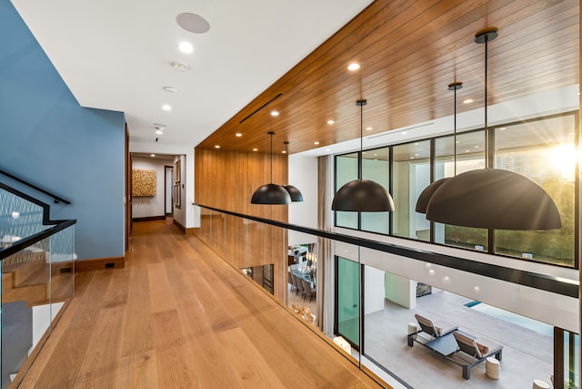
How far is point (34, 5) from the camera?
2033 millimetres

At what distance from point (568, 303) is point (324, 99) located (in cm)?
343

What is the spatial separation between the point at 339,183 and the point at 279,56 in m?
7.13

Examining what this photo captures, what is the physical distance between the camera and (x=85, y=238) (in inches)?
180

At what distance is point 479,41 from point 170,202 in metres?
13.0

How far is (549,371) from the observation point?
1816mm

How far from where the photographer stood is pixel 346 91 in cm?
361

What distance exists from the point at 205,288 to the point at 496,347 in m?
5.94

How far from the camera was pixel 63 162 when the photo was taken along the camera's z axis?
445 cm

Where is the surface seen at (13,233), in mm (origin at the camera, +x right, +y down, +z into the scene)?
(-3820, 538, 3674)

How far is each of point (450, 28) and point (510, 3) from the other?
40cm

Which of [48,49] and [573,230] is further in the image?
[573,230]

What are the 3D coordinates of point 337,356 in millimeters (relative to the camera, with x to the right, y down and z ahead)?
(379, 1309, 2160)

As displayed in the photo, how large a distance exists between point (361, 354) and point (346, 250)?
0.85 meters

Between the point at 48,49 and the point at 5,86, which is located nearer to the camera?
the point at 48,49

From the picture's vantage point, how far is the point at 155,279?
163 inches

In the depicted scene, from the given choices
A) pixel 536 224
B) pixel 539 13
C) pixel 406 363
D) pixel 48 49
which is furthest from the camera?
pixel 406 363

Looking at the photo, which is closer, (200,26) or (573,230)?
(200,26)

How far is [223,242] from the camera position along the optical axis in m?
5.36

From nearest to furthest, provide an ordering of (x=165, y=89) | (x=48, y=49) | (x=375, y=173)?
(x=48, y=49) → (x=165, y=89) → (x=375, y=173)

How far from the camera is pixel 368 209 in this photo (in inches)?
123

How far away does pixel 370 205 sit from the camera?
3121mm

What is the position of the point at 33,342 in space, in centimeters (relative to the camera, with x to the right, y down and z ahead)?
(-208, 119, 216)
